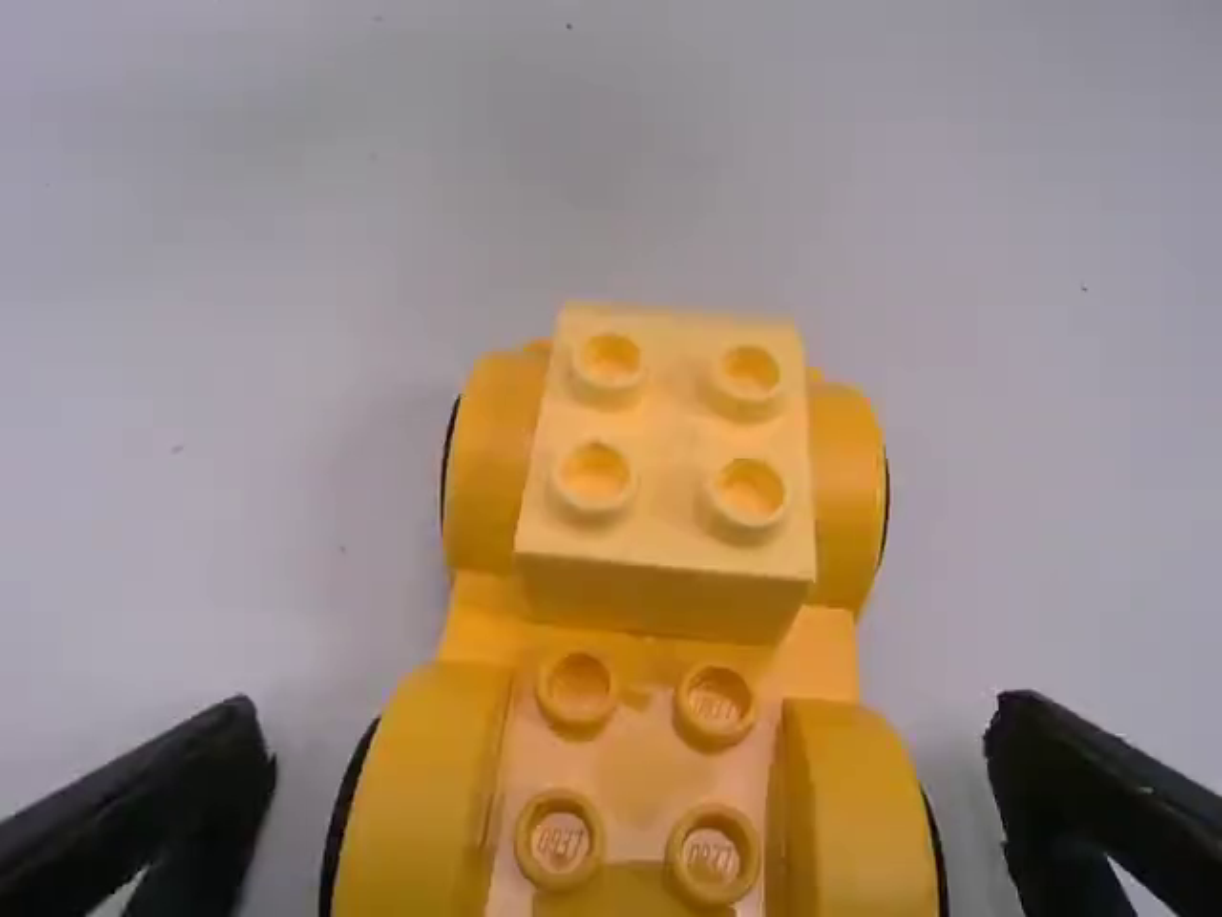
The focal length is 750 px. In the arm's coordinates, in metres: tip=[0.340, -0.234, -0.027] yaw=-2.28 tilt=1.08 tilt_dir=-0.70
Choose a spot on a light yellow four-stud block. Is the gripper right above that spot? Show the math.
Light yellow four-stud block: at (669, 461)
Where the gripper would land: (631, 736)
Gap right in the image ≈ 0.005 m
Gap up in the image ≈ 0.024 m
Image right, in the arm's axes = (cos(yaw), sin(yaw)) = (cos(-2.28), sin(-2.28)) = (-0.651, -0.759)
Image up, in the arm's axes = (-sin(yaw), cos(yaw)) = (0.759, -0.651)
Move = gap right * image right + gap up * image up = 0.005 * (-0.651, -0.759) + 0.024 * (0.759, -0.651) = (0.015, -0.019) m
Target = tip + move = (0.340, -0.234) + (0.015, -0.019) = (0.355, -0.253) m
Distance to move = sqrt(0.015^2 + (-0.019)^2) = 0.024 m
Lined up (within 0.02 m)? 0.024 >= 0.02, so no
